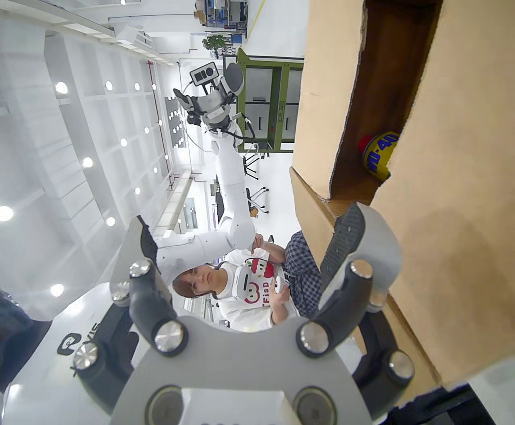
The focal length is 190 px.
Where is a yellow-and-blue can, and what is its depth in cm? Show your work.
Location: (380, 155)
Edge pixels: (371, 174), (380, 133)
Size in the image = √((380 - 371)² + (174 - 133)²) = 42 px
Actual size ≈ 5.7 cm
Depth = focal length × actual size / size in the image = 190 × 5.7 / 42 = 25.8 cm
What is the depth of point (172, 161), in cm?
647.3
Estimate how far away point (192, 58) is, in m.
5.509
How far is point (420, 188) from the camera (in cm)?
11.3
